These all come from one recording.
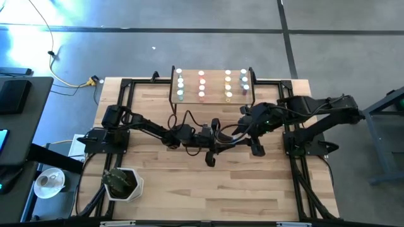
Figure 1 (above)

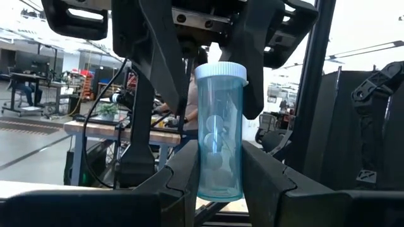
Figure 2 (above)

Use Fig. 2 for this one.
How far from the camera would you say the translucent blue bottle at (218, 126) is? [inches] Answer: 3.8 in
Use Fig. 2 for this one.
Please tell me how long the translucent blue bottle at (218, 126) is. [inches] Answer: 2.6 in
